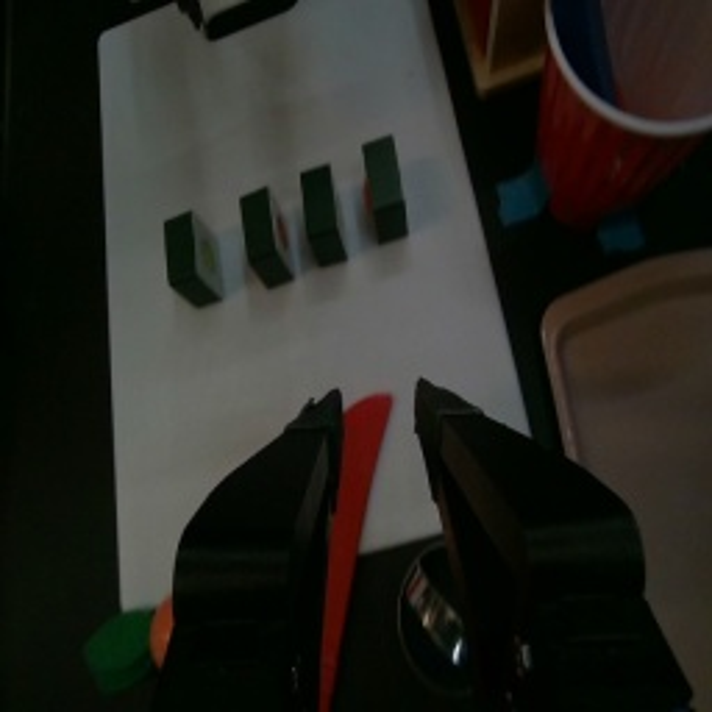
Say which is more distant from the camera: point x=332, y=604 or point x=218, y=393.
Point x=218, y=393.
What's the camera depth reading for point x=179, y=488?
About 293 mm.
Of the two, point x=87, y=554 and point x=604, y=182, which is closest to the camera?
Point x=604, y=182.
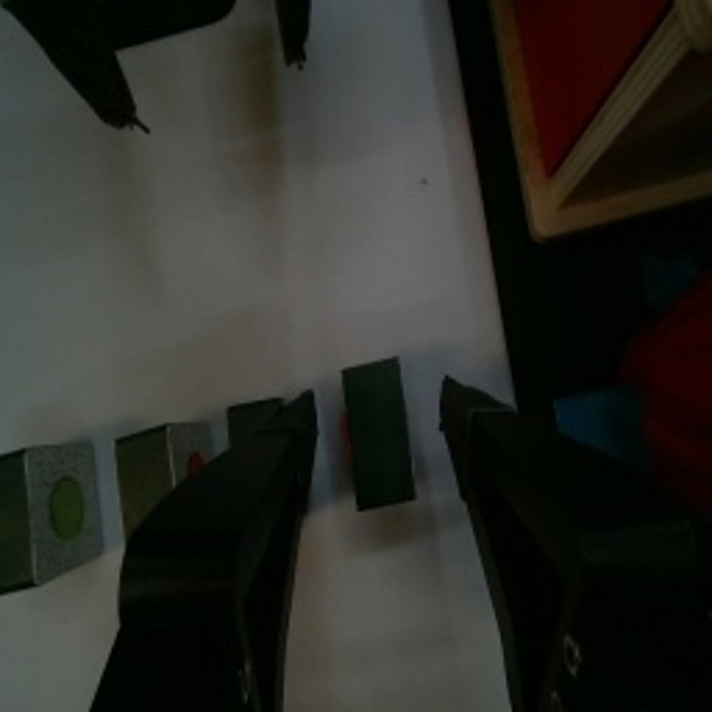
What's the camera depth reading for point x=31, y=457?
About 158 mm.
